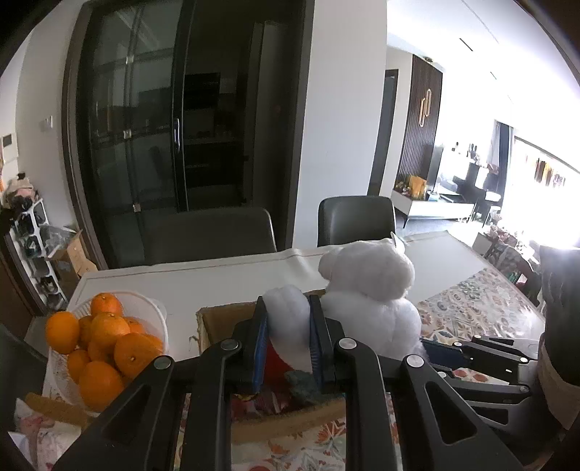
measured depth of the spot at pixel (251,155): 1462 mm
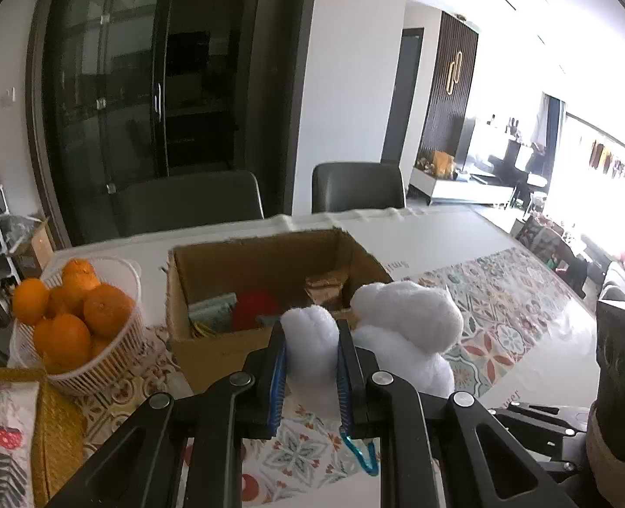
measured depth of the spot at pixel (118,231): 1349 mm
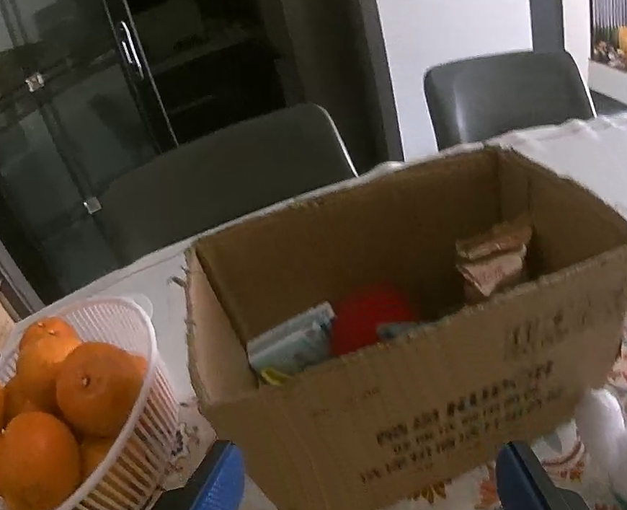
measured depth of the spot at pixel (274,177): 629 mm
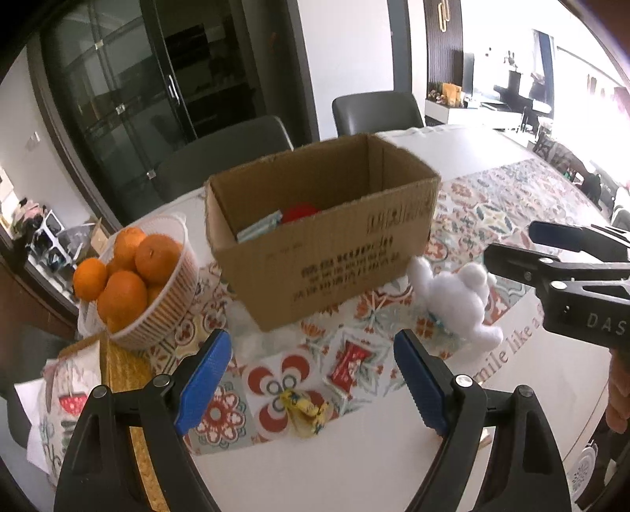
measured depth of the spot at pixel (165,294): 269 mm
